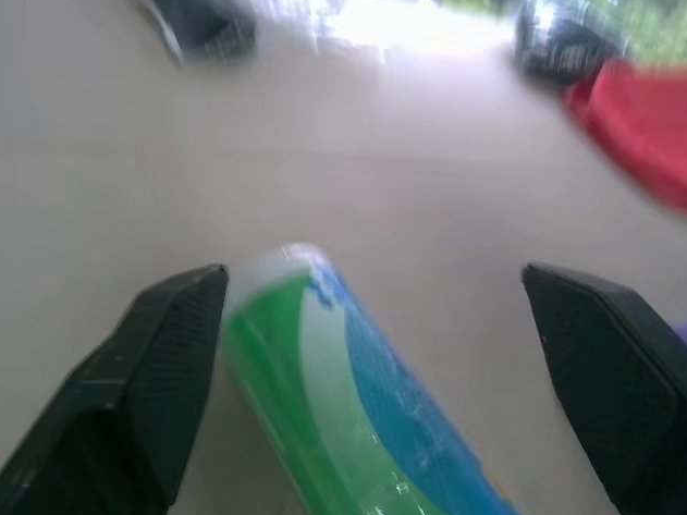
Now find how far the spot at 208,303 is from the spot at 626,384.
A) 160 mm
B) 75 mm
Answer: B
What's the camera's distance to the spot at 648,394?
A) 62 mm
B) 26 mm
C) 40 mm
Answer: A
Looking at this photo, is the spot at 555,321 farther from the camera than the spot at 626,384?
A) No
B) Yes
Answer: B
How far is the spot at 591,330 away from the spot at 127,463?
A) 131 mm
B) 46 mm
C) 78 mm
Answer: C
Is the spot at 553,57 more in the foreground than the spot at 208,303?
A) No
B) Yes
Answer: A
